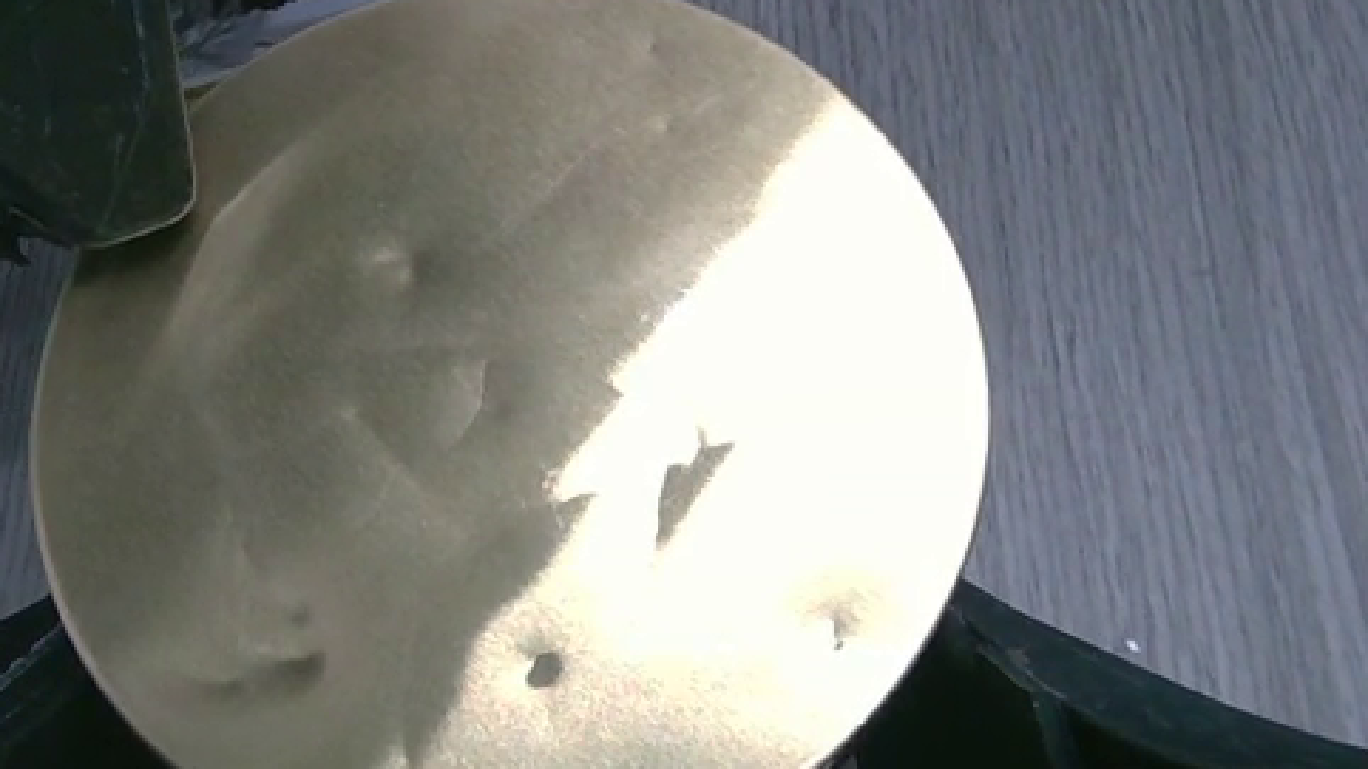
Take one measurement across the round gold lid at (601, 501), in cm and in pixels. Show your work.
True size ≈ 7.2 cm
Opposite edges: (200, 195), (872, 708)
Apparent size = sqrt((872 - 200)^2 + (708 - 195)^2) = 845 px
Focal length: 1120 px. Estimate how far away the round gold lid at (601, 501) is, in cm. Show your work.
Depth = focal length * true size / apparent size = 1120 * 7.2 / 845 = 9.5 cm
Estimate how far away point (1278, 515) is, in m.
0.16
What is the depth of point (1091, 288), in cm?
16.9
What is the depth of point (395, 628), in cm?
8.6
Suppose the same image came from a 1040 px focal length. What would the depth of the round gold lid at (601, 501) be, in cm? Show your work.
Depth = focal length * true size / apparent size = 1040 * 7.2 / 845 = 8.9 cm
